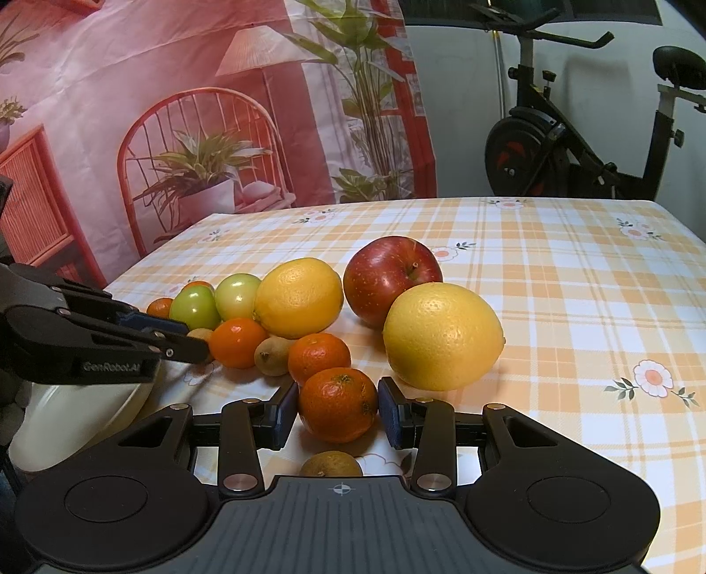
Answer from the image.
From the lens, the point at (378, 178) is about 92 cm away.
The direct distance between the point at (378, 178) and the point at (136, 344) works out to 90 cm.
In terms of distance to the camera, between the point at (442, 63) and the point at (136, 344) the larger belongs to the point at (442, 63).
Relative to the camera, the point at (513, 56) is deeper than the point at (600, 376) by 92 cm.
The range from the camera to the point at (504, 359) is 18 cm.
The vector from the point at (442, 63) to the point at (513, 56) has a length of 40 cm.
